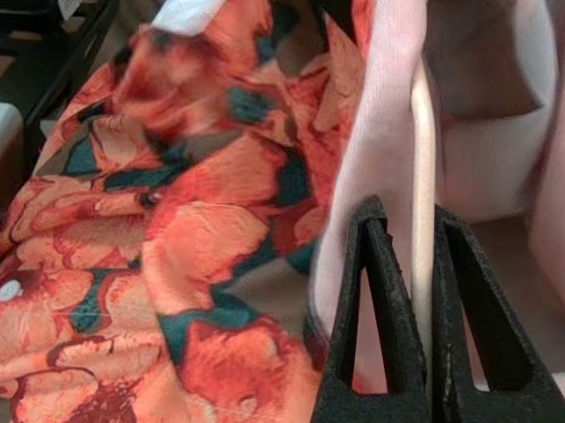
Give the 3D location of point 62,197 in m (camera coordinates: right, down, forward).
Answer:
(-0.119, -0.007, 0.333)

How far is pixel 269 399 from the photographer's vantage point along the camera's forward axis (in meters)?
0.189

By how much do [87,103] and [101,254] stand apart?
151 mm

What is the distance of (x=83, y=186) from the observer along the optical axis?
336 millimetres

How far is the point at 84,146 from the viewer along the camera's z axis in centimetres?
35.8

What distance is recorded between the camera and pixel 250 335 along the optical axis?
8.19 inches

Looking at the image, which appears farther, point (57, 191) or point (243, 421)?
point (57, 191)

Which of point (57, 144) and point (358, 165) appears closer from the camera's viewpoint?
point (358, 165)

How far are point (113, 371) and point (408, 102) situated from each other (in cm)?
17.6

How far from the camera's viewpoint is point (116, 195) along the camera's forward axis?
31.7 cm

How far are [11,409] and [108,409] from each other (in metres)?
0.053

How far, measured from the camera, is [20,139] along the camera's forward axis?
49.8 centimetres

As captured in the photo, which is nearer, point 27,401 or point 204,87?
point 27,401

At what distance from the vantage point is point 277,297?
8.74 inches

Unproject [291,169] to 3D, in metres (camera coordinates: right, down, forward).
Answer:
(0.005, -0.020, 0.277)

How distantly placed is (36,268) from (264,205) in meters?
0.126

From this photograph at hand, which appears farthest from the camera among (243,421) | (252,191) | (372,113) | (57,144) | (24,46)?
(24,46)

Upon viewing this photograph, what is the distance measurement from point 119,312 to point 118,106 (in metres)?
0.164

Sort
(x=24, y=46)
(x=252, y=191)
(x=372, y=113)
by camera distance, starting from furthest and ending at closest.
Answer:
(x=24, y=46) → (x=252, y=191) → (x=372, y=113)

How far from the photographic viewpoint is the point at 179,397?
207 millimetres

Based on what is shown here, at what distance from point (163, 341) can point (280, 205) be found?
3.05 inches

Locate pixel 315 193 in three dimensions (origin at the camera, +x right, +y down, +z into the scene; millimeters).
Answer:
(16, -8, 260)

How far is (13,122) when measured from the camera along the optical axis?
495 millimetres
